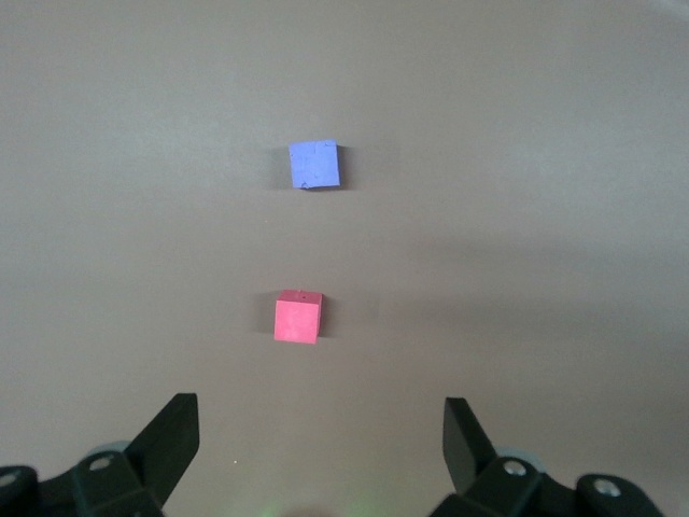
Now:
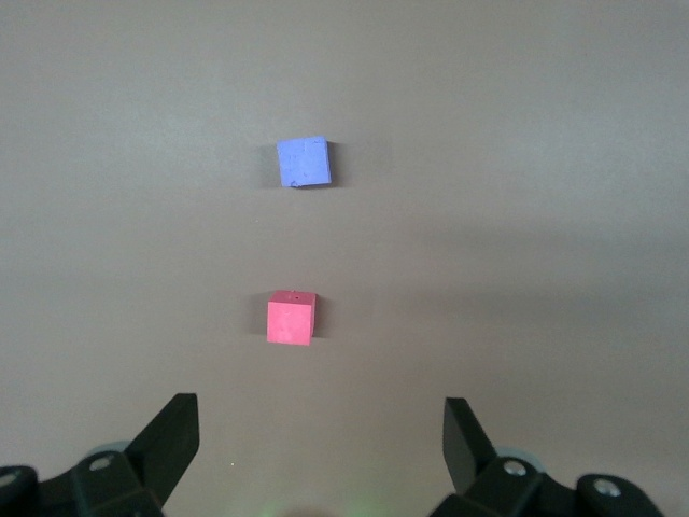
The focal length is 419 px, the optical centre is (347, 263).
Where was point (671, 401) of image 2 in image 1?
[668, 405]
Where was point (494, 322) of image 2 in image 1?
[496, 325]
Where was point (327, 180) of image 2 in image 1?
[337, 182]
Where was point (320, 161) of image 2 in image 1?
[330, 163]
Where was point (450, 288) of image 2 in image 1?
[454, 290]
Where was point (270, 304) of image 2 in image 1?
[278, 302]
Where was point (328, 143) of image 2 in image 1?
[339, 147]
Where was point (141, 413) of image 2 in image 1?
[146, 409]
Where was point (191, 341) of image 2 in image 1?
[198, 339]
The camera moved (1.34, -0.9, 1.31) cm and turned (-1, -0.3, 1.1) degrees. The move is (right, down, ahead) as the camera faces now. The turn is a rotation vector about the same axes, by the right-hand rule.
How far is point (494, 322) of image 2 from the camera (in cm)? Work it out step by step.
In image 1: (496, 325)
Lens distortion: small
Corrected for the turn = (496, 325) rotated by (1, 0.3, -1.1) degrees = (499, 315)
Disparity in y = 315 - 322 = -7 px, too small to triangulate
Estimated depth: about 63.1 cm
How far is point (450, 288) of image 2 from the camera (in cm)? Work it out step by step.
In image 1: (454, 290)
Lens distortion: small
Corrected for the turn = (454, 290) rotated by (1, 0.3, -1.1) degrees = (457, 281)
Disparity in x = 457 - 450 = 7 px, too small to triangulate
Estimated depth: about 62.2 cm
